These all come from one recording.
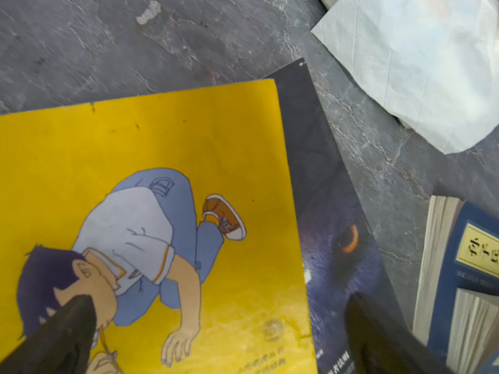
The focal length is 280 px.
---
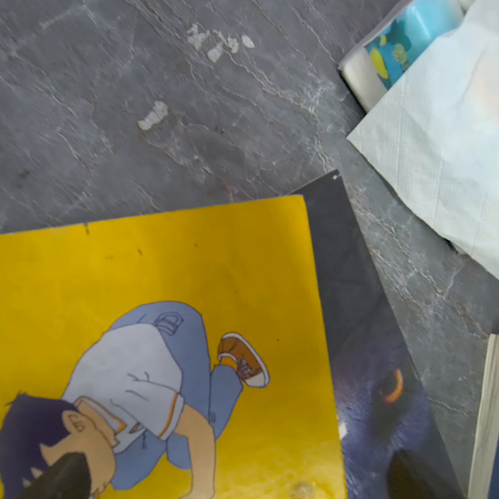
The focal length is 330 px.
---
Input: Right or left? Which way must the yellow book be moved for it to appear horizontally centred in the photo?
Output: Right
